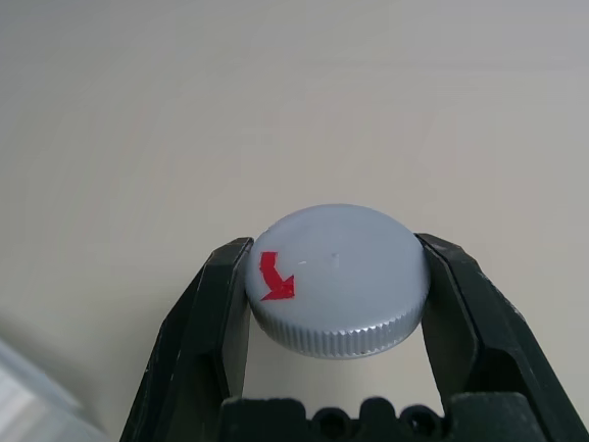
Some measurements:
[request] From the camera, how far is the cap at (337, 278)?
[reply] 102 mm
[request] Would you say the spot at (414, 361) or the spot at (47, 232) is farther from the camera?
[reply] the spot at (47, 232)
[request] i need the depth for the spot at (380, 95)
[reply] 356 mm
[request] Would you say the spot at (109, 256) or the spot at (37, 183) is farther from the camera?
[reply] the spot at (37, 183)
[request] How far does the spot at (261, 226) lie from the point of view of this shot?
[reply] 271 mm
[request] Tell me if the spot at (489, 186) is nearer to the camera than 100 mm.
[reply] nope
[request] How much is the distance from the spot at (380, 95) to the cap at (337, 278)?
[reply] 290 mm
